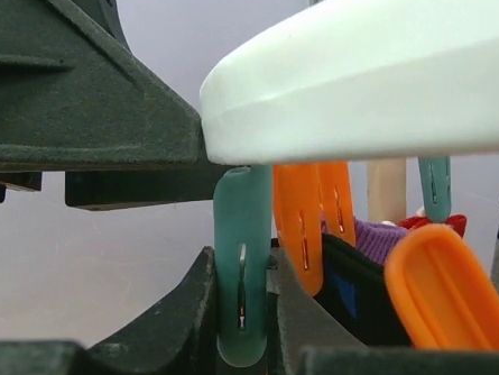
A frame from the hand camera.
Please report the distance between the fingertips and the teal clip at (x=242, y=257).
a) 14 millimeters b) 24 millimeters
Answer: b) 24 millimeters
